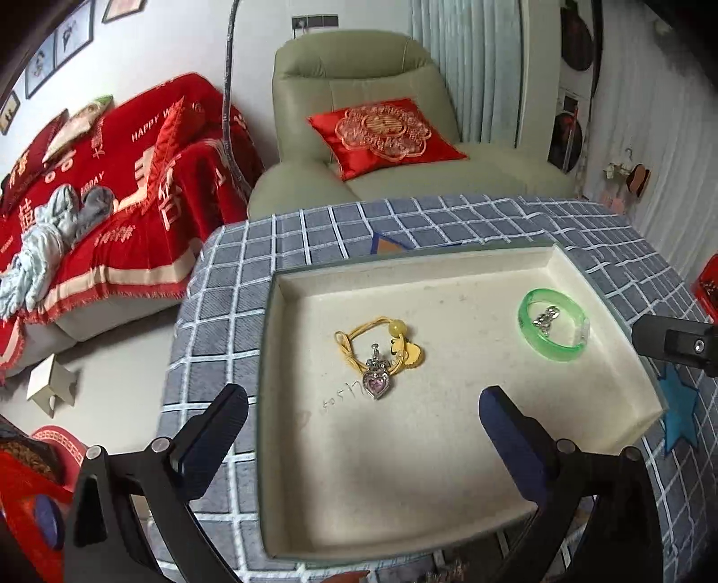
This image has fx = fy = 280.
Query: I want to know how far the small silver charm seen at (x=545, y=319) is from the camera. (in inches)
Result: Approximately 7.9 inches
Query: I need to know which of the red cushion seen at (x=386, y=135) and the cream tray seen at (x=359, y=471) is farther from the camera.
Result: The red cushion
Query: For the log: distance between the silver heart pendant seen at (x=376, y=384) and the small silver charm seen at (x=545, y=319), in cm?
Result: Approximately 15.6 centimetres
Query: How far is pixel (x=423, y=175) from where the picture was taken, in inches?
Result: Approximately 26.2 inches
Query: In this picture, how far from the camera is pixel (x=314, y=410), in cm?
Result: Approximately 17.2 centimetres
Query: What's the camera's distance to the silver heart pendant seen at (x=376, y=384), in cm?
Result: Approximately 17.7 centimetres
